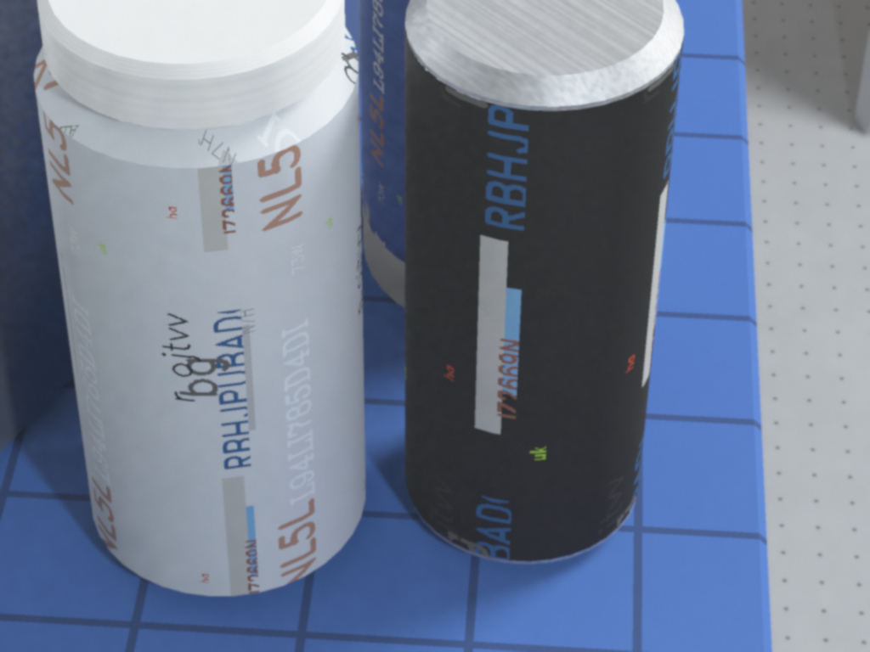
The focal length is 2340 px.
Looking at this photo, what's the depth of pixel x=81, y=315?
Maybe 46.2 cm.

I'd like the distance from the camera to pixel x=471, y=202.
44.6 cm, roughly.

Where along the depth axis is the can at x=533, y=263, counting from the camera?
Close to 45.2 cm.

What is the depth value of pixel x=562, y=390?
I'd say 47.6 cm.

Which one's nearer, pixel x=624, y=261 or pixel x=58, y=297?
That's pixel x=624, y=261.

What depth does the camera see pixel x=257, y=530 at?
Looks like 48.9 cm.

